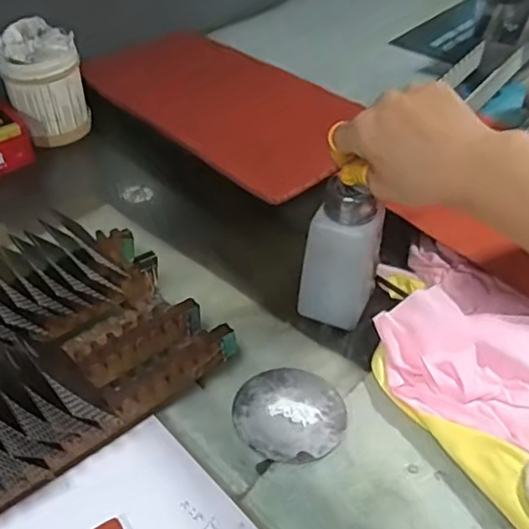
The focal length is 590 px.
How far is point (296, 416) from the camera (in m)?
0.452
